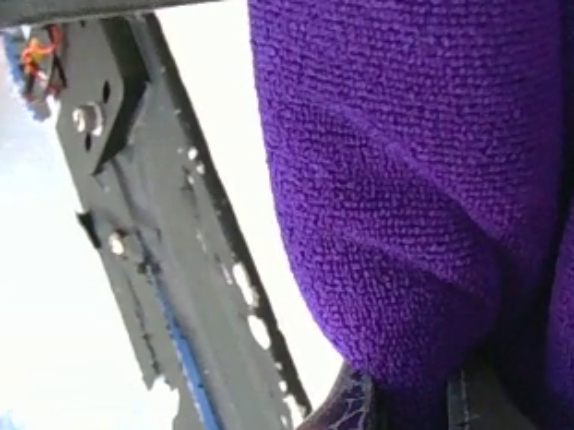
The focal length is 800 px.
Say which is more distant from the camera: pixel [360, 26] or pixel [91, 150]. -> pixel [91, 150]
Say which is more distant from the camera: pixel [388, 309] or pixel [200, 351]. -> pixel [200, 351]
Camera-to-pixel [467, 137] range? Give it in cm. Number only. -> 10.2
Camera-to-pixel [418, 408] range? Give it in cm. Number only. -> 11.4
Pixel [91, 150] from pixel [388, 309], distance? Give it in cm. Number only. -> 24.5
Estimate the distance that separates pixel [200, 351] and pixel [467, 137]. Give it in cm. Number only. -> 21.7
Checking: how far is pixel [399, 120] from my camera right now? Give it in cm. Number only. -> 10.4
